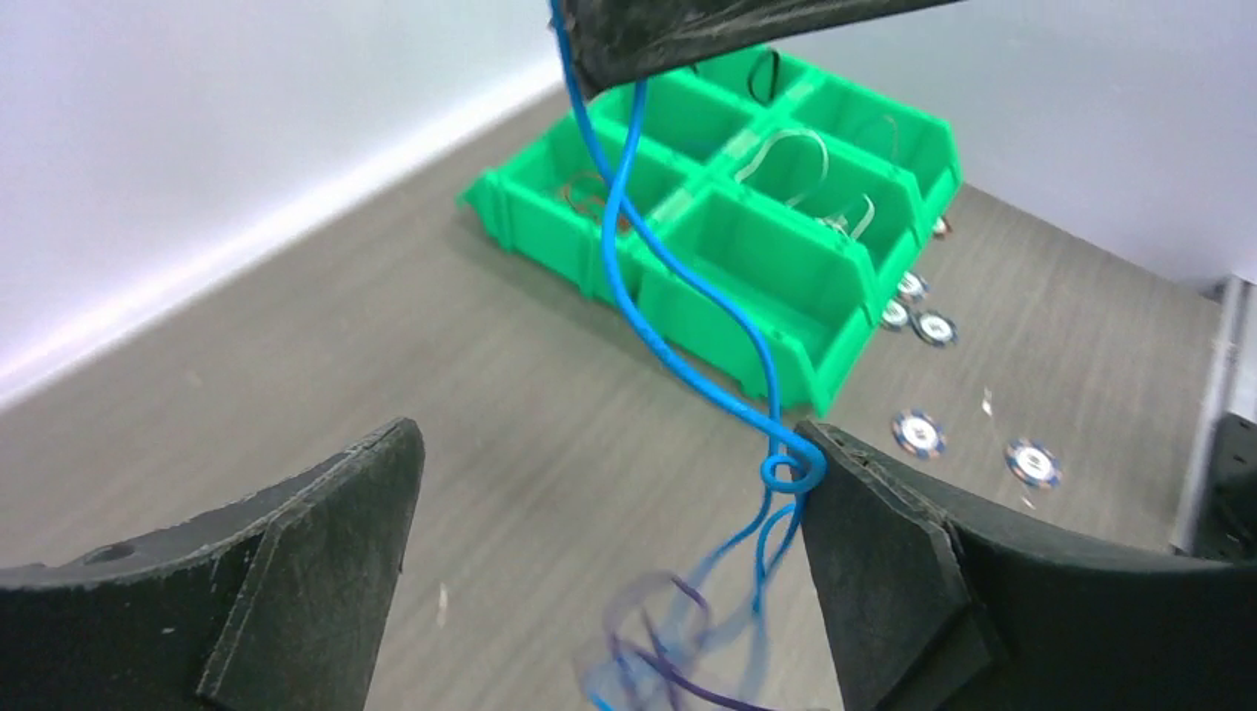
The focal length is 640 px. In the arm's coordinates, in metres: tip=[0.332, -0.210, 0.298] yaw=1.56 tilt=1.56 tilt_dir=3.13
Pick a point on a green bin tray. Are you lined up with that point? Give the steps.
Green bin tray: pixel (756, 225)
Where the gripper would land if it went straight down: (593, 700)
Error right in the picture ~ 0.123 m
Error up in the picture ~ 0.339 m
Picture right, in the arm's axes = (cos(yaw), sin(yaw)) = (cos(1.56), sin(1.56)) = (0.011, 1.000)
Picture up, in the arm's axes = (-sin(yaw), cos(yaw)) = (-1.000, 0.011)
Move = error right * picture right + error up * picture up = 0.123 * (0.011, 1.000) + 0.339 * (-1.000, 0.011) = (-0.338, 0.127) m
New position = tip + move = (0.332, -0.210) + (-0.338, 0.127) = (-0.006, -0.083) m
Length of the move = sqrt((-0.338)**2 + 0.127**2) = 0.361 m
Lined up (within 0.02 m)? 0.361 >= 0.02, so no
